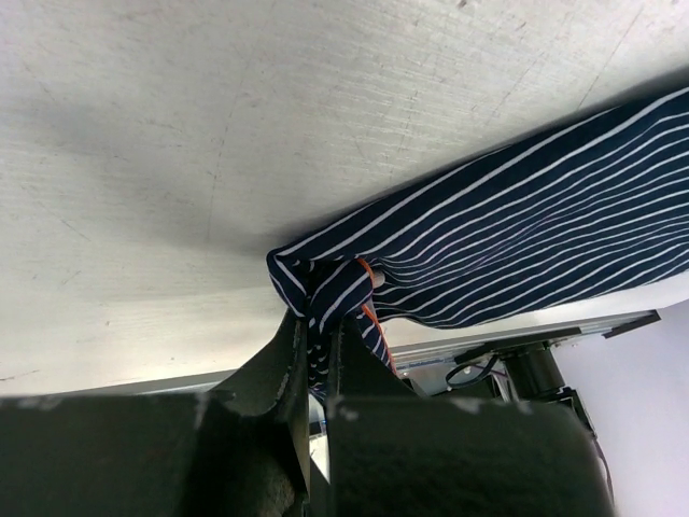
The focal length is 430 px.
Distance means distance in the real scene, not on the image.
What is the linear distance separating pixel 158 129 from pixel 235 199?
0.096 ft

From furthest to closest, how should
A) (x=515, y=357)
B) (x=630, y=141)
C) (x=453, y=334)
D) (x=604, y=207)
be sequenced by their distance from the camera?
1. (x=515, y=357)
2. (x=453, y=334)
3. (x=604, y=207)
4. (x=630, y=141)

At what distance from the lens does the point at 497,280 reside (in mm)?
173

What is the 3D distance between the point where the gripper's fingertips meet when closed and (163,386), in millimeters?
165

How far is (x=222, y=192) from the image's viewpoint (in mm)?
101

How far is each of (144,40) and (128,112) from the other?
1.5 cm

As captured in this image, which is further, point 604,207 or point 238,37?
point 604,207

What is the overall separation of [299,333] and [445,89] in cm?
6.9

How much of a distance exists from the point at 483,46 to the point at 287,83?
0.126 feet

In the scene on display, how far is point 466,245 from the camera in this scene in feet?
0.46

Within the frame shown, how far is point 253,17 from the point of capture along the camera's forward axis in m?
0.06

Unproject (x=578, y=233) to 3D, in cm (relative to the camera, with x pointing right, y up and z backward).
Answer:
(8.8, 1.1, -15.6)

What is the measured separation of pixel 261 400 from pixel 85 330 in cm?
11.5

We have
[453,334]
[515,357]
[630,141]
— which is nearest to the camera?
[630,141]

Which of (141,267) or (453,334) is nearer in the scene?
(141,267)

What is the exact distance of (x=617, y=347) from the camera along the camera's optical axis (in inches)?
29.20

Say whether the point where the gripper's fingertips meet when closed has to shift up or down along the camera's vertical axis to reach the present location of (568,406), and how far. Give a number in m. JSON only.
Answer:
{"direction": "down", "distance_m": 0.151}

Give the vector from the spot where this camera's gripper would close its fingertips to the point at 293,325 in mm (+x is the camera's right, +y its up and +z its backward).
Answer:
(-9, 0, 30)

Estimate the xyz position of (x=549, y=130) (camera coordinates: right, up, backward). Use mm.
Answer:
(56, 36, -113)

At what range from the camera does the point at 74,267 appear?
0.11 meters

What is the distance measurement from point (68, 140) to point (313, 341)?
69 millimetres

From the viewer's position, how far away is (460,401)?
34 millimetres

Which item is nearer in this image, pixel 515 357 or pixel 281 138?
pixel 281 138

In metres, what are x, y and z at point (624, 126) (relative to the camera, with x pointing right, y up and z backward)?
(0.074, 0.036, -0.109)

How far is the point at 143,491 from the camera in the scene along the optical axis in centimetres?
2.9

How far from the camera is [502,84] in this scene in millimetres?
92

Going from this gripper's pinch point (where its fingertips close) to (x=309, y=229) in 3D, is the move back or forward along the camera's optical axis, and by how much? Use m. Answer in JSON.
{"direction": "back", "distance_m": 0.020}
